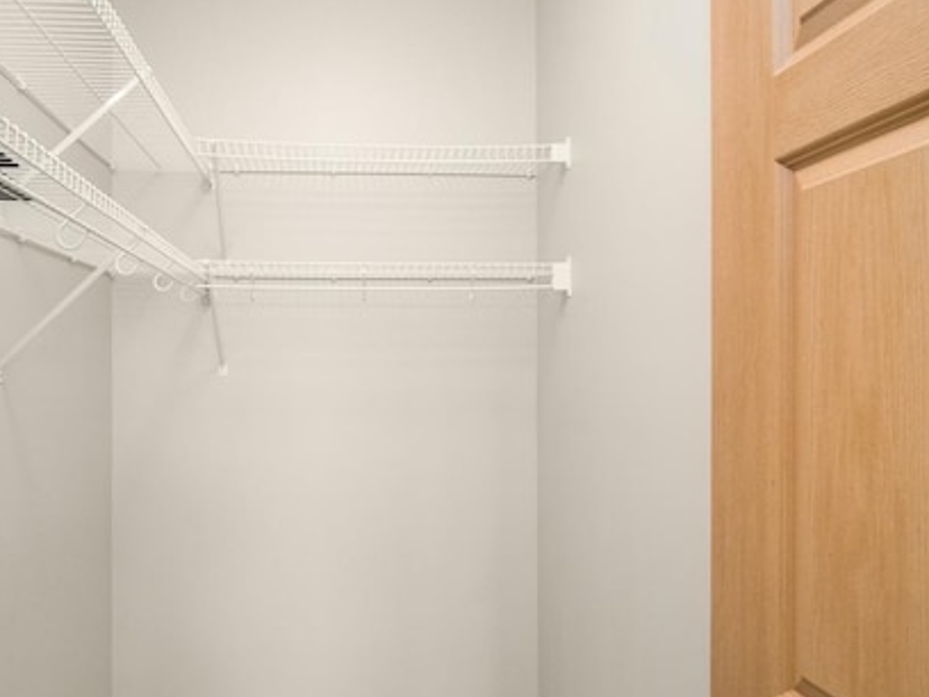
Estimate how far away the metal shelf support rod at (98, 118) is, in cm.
150.9
